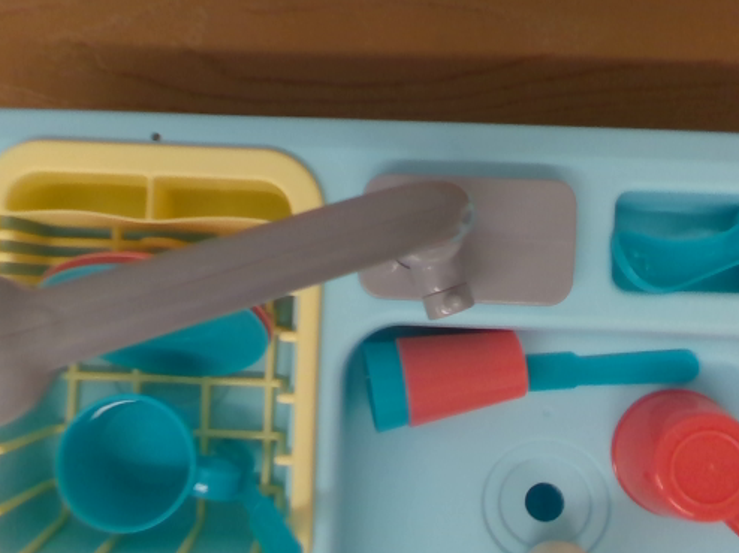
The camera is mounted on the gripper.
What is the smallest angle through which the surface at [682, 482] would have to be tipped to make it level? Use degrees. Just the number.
2
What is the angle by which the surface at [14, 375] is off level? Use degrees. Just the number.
49
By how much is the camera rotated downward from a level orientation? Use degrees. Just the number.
87
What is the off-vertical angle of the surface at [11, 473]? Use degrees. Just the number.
10
